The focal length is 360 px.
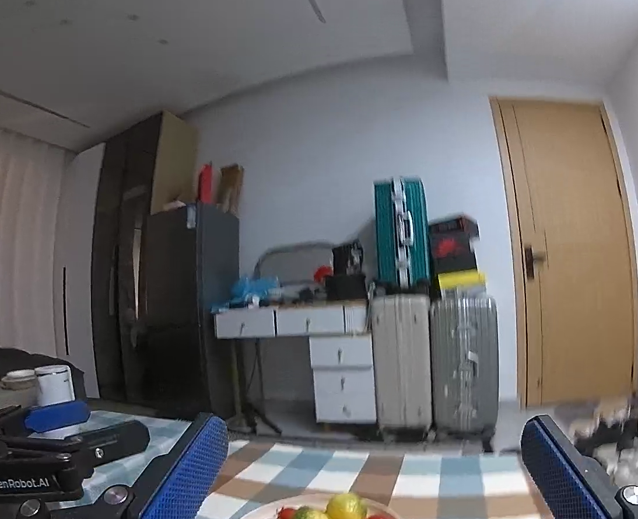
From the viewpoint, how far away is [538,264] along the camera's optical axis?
1997 millimetres

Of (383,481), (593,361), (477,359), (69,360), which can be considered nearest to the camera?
(383,481)

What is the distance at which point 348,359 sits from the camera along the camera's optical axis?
1836 mm

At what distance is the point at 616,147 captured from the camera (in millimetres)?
1866

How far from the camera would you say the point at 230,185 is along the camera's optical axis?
274.6 cm

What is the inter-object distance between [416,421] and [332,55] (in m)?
2.601

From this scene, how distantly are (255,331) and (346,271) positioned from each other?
2.049 ft

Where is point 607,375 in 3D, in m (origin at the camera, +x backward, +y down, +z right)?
(-1.725, 0.706, 1.923)

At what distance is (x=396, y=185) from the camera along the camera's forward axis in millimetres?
1916

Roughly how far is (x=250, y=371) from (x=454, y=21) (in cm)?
266.3

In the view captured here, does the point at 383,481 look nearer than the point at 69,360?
Yes

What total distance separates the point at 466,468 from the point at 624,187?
2.511 m

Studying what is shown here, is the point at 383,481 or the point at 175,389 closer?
the point at 383,481

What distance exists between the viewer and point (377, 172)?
242.9cm

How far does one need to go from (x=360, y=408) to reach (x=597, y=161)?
7.674 feet

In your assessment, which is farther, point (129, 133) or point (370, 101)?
point (129, 133)

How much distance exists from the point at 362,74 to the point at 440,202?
49.26 inches

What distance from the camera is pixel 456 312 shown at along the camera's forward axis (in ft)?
5.447

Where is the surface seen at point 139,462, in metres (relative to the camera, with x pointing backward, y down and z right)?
(-0.736, 0.489, -0.493)

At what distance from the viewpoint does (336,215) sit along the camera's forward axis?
248.0cm

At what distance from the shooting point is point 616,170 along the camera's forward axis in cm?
186.2

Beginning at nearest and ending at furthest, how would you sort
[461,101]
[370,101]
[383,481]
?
[383,481] → [461,101] → [370,101]

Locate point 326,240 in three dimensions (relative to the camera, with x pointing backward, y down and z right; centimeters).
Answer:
(-248.0, -12.9, 5.3)
